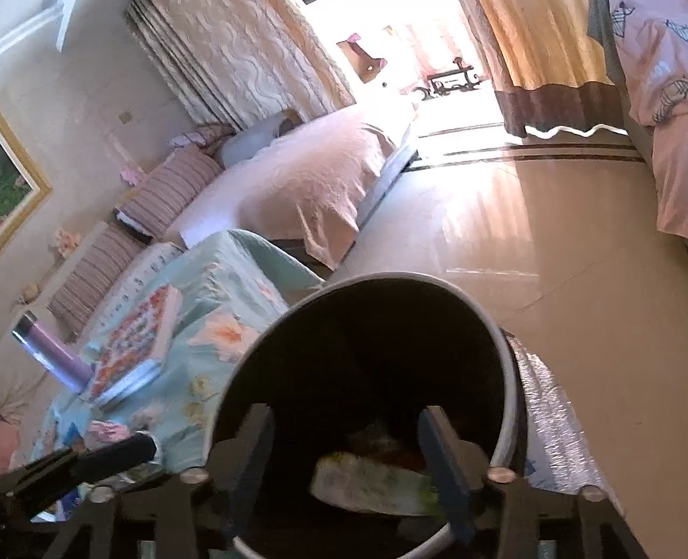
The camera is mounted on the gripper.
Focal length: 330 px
I need to know if the spot at pixel 243,98 is closer than 60 inches to the camera.
1: Yes
2: No
Answer: 2: No
Compared with the spot at pixel 254,175, is the spot at pixel 502,495 closer to the camera?
1: Yes
2: No
Answer: 1: Yes
Given the spot at pixel 255,529 and the spot at pixel 233,450, return the one farther from the camera.
1: the spot at pixel 233,450
2: the spot at pixel 255,529
Answer: 2: the spot at pixel 255,529
Next, the distance between the spot at pixel 424,242 and the spot at pixel 254,175.
1: 31.4 inches
2: 63.1 inches
3: 15.6 inches
4: 7.8 inches
Answer: 1: 31.4 inches
Say the depth of the spot at pixel 424,242.
1: 4.5 inches
2: 43.8 inches
3: 9.6 inches
4: 20.5 inches
Answer: 2: 43.8 inches
Range to the spot at pixel 266,205?
1: 43.4 inches
2: 22.0 inches
3: 11.1 inches
Answer: 1: 43.4 inches
The spot at pixel 233,450 from the spot at pixel 243,98, distance?
1: 99.1 inches
2: 58.6 inches
Answer: 1: 99.1 inches
Kindly provide the distance between the spot at pixel 502,495 and the spot at pixel 255,529.
1: 4.4 inches
2: 3.1 inches
3: 6.2 inches
Answer: 3: 6.2 inches
